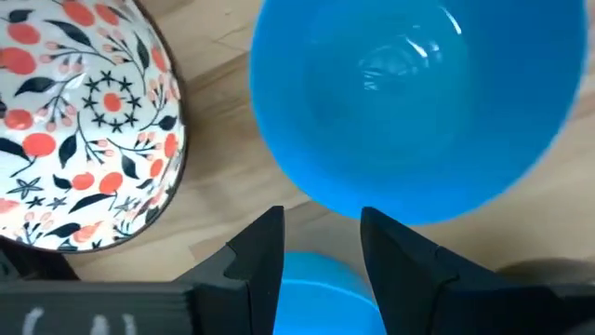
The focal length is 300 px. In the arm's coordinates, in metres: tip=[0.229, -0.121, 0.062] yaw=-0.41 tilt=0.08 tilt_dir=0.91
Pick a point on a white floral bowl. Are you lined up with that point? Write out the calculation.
White floral bowl: pixel (84, 121)
Going straight down, the gripper lands at: (321, 197)
Error right in the picture ≈ -0.125 m
Error up in the picture ≈ 0.031 m
Picture right, in the arm's axes = (cos(yaw), sin(yaw)) = (cos(-0.41), sin(-0.41)) = (0.917, -0.399)
Picture up, in the arm's axes = (-sin(yaw), cos(yaw)) = (0.399, 0.917)
Move = error right * picture right + error up * picture up = -0.125 * (0.917, -0.399) + 0.031 * (0.399, 0.917) = (-0.102, 0.078) m
Target = tip + move = (0.229, -0.121) + (-0.102, 0.078) = (0.127, -0.043) m
Length of the move = sqrt((-0.102)^2 + 0.078^2) = 0.128 m
Lined up (within 0.02 m)? 0.128 >= 0.02, so no
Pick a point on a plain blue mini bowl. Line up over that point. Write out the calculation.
Plain blue mini bowl: pixel (316, 293)
Going straight down, the gripper lands at: (321, 197)
Error right in the picture ≈ 0.002 m
Error up in the picture ≈ -0.080 m
Picture right, in the arm's axes = (cos(yaw), sin(yaw)) = (cos(-0.41), sin(-0.41)) = (0.917, -0.399)
Picture up, in the arm's axes = (-sin(yaw), cos(yaw)) = (0.399, 0.917)
Move = error right * picture right + error up * picture up = 0.002 * (0.917, -0.399) + (-0.080) * (0.399, 0.917) = (-0.030, -0.074) m
Target = tip + move = (0.229, -0.121) + (-0.030, -0.074) = (0.199, -0.195) m
Length of the move = sqrt((-0.030)^2 + (-0.074)^2) = 0.080 m
Lined up before moving (within 0.02 m)? 0.080 >= 0.02, so no
